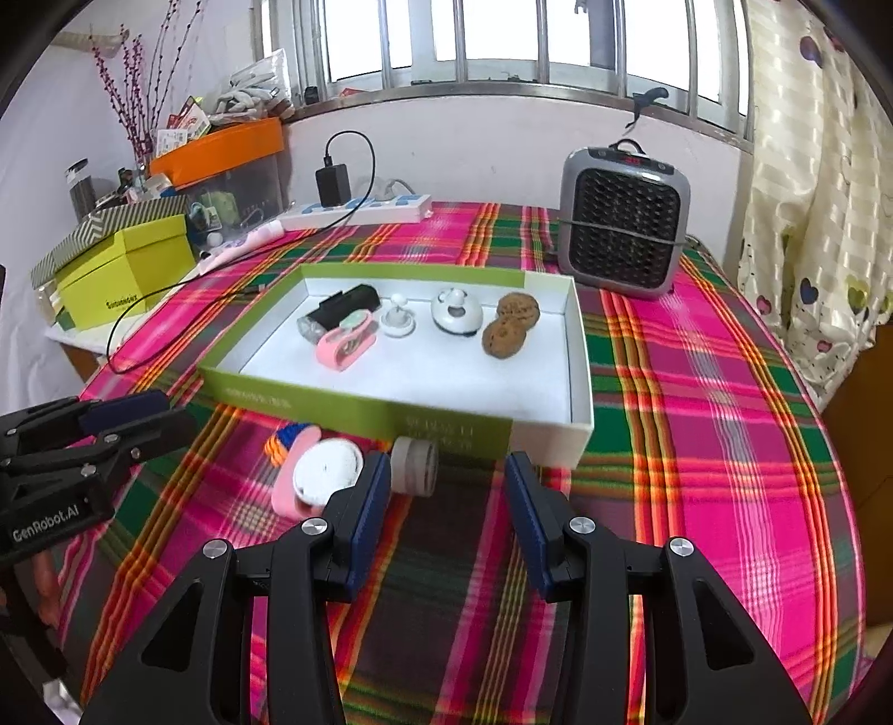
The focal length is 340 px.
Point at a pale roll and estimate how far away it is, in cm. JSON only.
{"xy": [416, 466], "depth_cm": 14.5}
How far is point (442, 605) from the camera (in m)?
0.120
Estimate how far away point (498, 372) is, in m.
0.219
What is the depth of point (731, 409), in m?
0.180
